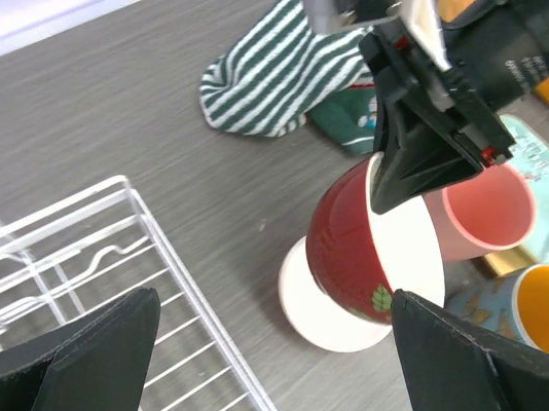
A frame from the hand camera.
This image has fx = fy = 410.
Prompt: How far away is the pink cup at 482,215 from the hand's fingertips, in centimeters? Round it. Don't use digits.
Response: thirty-one centimetres

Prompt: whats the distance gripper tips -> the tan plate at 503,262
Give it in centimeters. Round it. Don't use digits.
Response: thirty-nine centimetres

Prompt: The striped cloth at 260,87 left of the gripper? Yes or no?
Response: yes

